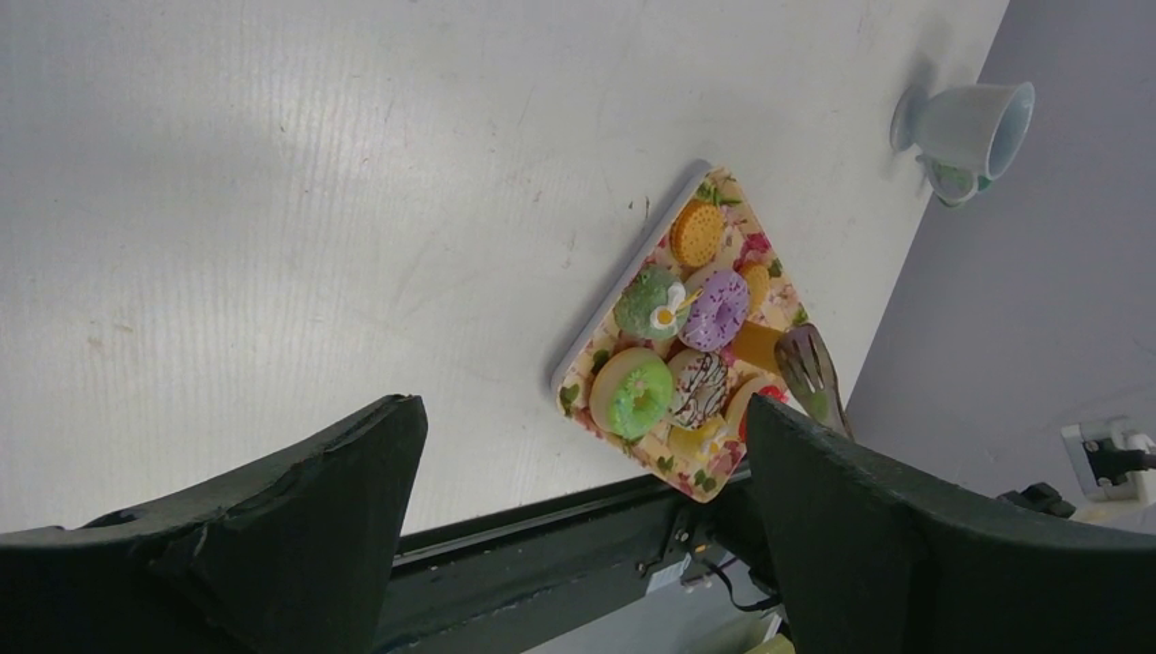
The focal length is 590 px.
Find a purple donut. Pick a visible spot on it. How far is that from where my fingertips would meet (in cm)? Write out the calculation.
Where the fingertips would meet: pixel (580, 407), depth ≈ 14.9 cm
Purple donut: pixel (716, 316), depth ≈ 45.6 cm
Forward = object depth - fingertip depth = 45.6 - 14.9 = 30.7 cm
Right of the fingertips ≈ 10.1 cm
Down from the fingertips ≈ -3.2 cm
Total distance = √(forward² + right² + down²) = √(30.7² + 10.1² + (-3.2)²) = 32.5 cm
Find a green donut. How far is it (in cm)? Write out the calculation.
Pixel: (644, 394)
Edge pixels: (611, 429), (670, 371)
Apparent span = √((670 - 611)² + (429 - 371)²) = 83 px
Real span ≈ 6.2 cm
Distance from the camera = focal length · real span / apparent span = 590 · 6.2 / 83 = 44.1 cm
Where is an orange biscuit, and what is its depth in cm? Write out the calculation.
Pixel: (695, 232)
Edge pixels: (685, 265), (706, 203)
Apparent span = √((706 - 685)² + (265 - 203)²) = 65 px
Real span ≈ 4.7 cm
Distance from the camera = focal length · real span / apparent span = 590 · 4.7 / 65 = 42.7 cm
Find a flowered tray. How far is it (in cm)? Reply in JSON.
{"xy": [716, 184], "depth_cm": 44.0}
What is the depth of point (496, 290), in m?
0.36
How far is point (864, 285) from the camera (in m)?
0.69
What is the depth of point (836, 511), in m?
0.09
